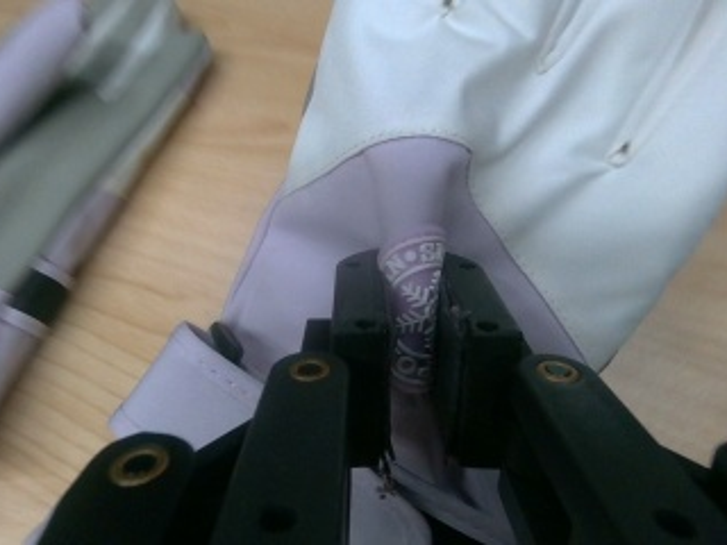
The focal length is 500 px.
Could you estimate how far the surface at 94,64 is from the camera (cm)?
23.4 cm
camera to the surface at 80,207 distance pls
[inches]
7.7 in
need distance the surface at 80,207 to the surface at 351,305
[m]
0.159 m
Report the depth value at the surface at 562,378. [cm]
7.1 cm
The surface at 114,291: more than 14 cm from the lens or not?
Yes
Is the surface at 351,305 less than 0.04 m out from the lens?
No
